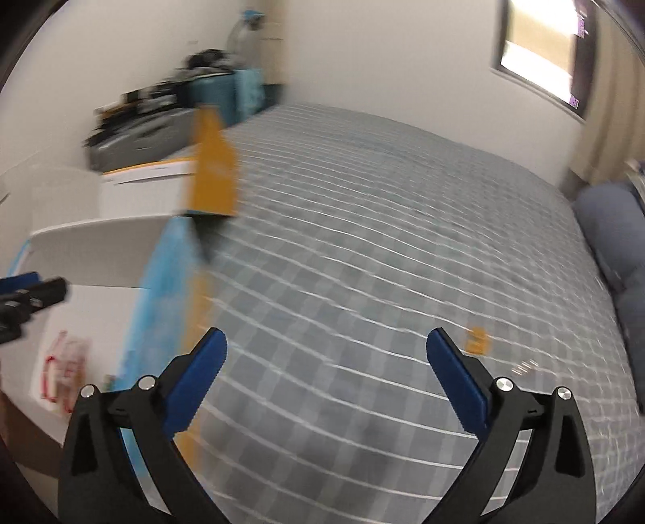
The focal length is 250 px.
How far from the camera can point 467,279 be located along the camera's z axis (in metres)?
0.37

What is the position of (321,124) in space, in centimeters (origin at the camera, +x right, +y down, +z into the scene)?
(-3.3, -55.5, 88.8)

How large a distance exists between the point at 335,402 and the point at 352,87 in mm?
1193

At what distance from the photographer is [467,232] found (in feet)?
1.59

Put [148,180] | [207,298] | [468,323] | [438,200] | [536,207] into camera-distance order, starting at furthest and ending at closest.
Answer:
[536,207] > [438,200] > [148,180] > [468,323] > [207,298]

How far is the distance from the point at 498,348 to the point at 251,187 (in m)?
0.56

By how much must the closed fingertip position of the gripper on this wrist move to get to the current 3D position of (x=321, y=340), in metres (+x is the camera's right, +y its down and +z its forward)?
(-0.010, 0.049, 0.137)

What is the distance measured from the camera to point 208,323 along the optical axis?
25.9 cm

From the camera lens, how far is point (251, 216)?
435mm

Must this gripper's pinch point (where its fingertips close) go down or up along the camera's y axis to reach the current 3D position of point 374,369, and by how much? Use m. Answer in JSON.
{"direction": "down", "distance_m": 0.076}

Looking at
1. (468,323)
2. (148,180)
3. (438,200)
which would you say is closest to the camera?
(468,323)

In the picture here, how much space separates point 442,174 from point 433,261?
1.481 ft

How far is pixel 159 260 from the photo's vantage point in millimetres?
167

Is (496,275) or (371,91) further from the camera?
(371,91)

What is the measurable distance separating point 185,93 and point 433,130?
106.3cm

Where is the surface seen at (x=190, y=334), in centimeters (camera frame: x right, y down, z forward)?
(-13.8, 7.1, 21.2)

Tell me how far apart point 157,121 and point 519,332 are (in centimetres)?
112.9

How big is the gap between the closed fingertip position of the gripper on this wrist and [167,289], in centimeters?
13.8

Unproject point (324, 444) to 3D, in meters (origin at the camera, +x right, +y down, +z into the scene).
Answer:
(-0.004, 0.169, 0.186)

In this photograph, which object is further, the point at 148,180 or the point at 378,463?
the point at 148,180

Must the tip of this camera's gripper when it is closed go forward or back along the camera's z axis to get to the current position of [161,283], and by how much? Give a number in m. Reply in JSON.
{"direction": "forward", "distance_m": 0.030}

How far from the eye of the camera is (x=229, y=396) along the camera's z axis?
20.4 centimetres

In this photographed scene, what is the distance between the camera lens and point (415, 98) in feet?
2.82

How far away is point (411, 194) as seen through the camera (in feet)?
1.89

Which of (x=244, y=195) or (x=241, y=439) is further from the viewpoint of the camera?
(x=244, y=195)

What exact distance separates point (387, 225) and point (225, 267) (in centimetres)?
29.8

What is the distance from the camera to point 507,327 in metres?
0.29
